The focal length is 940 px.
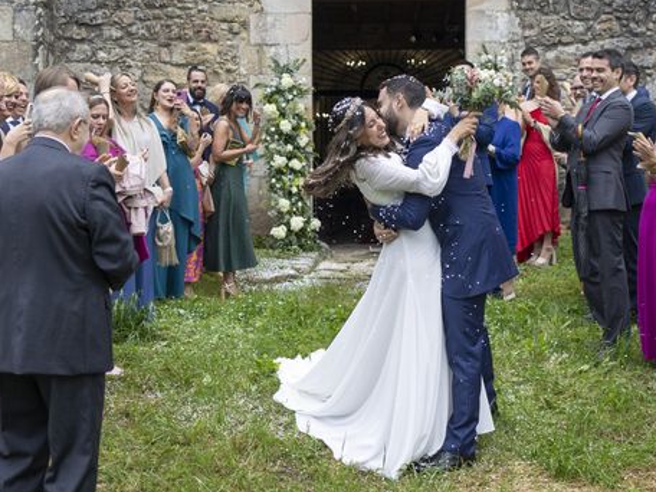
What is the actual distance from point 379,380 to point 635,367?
2.03 metres

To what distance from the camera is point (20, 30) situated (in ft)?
34.5

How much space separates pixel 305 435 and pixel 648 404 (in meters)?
1.94

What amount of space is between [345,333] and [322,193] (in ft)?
2.87

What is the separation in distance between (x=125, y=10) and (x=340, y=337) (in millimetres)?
7118

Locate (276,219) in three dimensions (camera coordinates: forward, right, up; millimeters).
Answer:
(10914, -589, 309)

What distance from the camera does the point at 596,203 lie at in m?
5.88

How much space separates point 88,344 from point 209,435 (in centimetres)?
177

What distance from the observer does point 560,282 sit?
8.33 meters

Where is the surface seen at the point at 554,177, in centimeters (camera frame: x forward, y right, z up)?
(960, 234, 70)

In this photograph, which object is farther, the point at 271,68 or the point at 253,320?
the point at 271,68

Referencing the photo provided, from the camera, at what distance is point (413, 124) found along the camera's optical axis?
4.69 metres

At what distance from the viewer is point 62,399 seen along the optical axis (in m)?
3.19

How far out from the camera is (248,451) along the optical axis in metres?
4.60

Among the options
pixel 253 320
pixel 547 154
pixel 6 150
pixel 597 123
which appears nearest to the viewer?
pixel 6 150

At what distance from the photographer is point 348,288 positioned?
8503 mm

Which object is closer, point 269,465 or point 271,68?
point 269,465

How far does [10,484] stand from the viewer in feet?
10.7

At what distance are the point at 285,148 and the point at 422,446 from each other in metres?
6.64

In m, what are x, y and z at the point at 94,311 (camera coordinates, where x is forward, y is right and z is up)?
(3.23, -0.79, -0.22)

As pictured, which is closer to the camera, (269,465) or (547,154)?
(269,465)

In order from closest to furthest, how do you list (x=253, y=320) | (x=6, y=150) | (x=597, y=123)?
(x=6, y=150) < (x=597, y=123) < (x=253, y=320)

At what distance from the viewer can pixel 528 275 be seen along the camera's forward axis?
8.77 m
